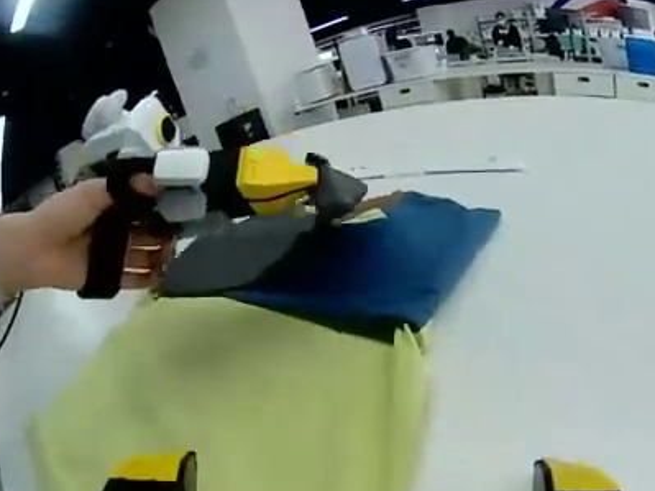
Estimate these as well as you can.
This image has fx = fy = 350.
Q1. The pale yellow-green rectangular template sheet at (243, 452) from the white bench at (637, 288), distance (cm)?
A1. 24.5

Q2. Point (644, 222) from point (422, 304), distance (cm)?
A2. 21.0

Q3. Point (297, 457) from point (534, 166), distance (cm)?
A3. 37.3

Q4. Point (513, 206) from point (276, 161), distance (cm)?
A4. 21.0

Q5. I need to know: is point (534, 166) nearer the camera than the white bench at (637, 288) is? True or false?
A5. false

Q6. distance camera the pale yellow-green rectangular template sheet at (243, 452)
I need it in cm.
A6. 14.7

